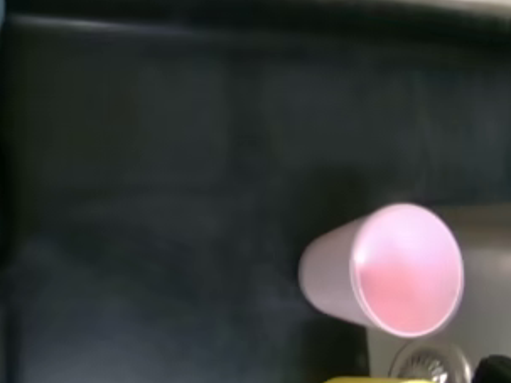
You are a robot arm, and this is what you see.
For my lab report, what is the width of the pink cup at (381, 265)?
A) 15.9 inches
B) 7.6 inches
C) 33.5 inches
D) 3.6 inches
D
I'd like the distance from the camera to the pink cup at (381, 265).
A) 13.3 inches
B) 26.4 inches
A
